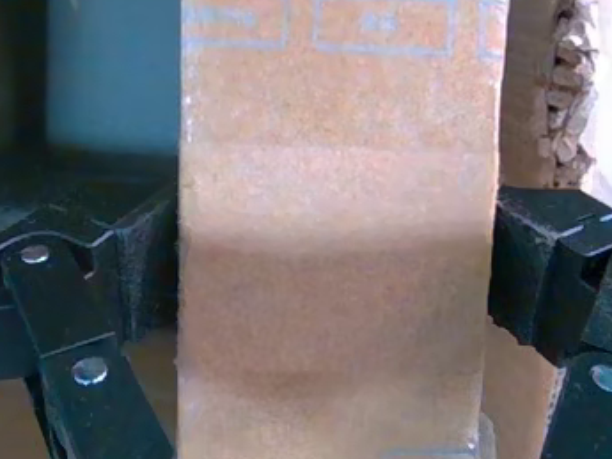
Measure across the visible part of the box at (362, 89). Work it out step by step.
Physical span ~ 5.0 cm
Opposite edges: (182, 87), (501, 91)
Apparent span = sqrt((501 - 182)**2 + (91 - 87)**2) = 319 px
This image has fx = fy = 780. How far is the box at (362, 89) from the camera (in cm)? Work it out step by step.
Distance from the camera = focal length * physical span / apparent span = 780 * 5.0 / 319 = 12.2 cm
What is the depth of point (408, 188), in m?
0.12
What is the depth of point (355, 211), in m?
0.12
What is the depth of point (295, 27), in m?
0.12
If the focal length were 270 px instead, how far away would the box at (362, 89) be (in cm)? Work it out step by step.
Distance from the camera = focal length * physical span / apparent span = 270 * 5.0 / 319 = 4.2 cm
